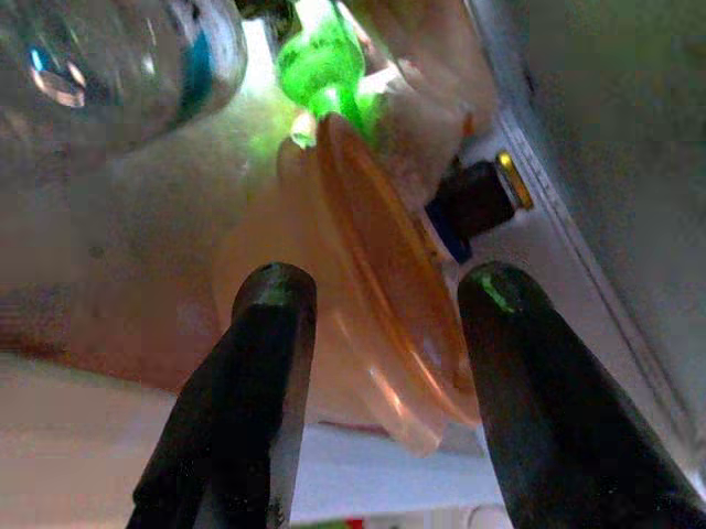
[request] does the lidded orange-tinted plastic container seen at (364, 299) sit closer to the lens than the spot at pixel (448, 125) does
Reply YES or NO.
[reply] YES
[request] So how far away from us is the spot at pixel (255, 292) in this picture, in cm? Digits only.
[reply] 8.6
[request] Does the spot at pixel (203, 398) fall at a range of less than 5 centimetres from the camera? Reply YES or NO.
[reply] NO
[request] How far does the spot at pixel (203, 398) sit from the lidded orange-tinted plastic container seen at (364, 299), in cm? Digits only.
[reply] 6.6
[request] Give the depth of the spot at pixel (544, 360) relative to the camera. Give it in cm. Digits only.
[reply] 6.7
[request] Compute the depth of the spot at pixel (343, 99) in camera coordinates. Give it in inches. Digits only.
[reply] 12.7
